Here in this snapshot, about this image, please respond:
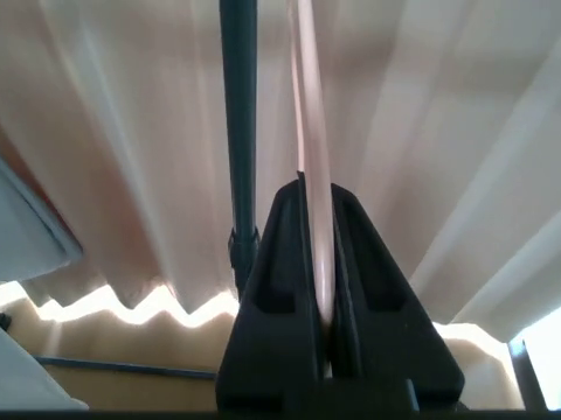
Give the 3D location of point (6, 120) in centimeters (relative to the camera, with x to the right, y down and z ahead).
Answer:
(-37.9, -12.4, 52.7)

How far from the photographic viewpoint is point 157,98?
50.0 cm

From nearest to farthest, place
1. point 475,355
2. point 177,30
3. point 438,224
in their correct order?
point 177,30
point 438,224
point 475,355

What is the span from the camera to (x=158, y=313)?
41.98 inches

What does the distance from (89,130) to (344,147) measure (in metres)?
0.372

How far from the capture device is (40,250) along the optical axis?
74.0cm

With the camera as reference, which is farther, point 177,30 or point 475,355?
point 475,355

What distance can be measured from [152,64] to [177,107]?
0.069 metres

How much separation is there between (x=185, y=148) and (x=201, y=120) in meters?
0.067

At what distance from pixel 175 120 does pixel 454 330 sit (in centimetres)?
106.0

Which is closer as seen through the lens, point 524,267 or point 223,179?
point 223,179

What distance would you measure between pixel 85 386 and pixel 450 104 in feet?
3.374

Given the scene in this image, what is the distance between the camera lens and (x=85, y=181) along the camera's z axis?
2.093 feet

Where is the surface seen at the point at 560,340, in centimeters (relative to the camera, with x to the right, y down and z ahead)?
(70.1, 32.7, 93.4)

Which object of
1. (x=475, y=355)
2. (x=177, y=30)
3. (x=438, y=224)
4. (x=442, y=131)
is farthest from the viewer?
(x=475, y=355)

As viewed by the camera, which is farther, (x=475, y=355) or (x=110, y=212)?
(x=475, y=355)

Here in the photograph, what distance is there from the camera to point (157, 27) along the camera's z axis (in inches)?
16.46

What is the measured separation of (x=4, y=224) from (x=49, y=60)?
0.345m

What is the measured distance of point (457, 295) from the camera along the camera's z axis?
103.1 cm

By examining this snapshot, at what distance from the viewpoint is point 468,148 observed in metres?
0.585

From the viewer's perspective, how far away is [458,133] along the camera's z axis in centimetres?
56.0

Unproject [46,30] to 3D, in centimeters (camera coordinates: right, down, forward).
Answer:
(-25.9, -19.8, 42.0)

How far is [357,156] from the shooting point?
0.601 metres
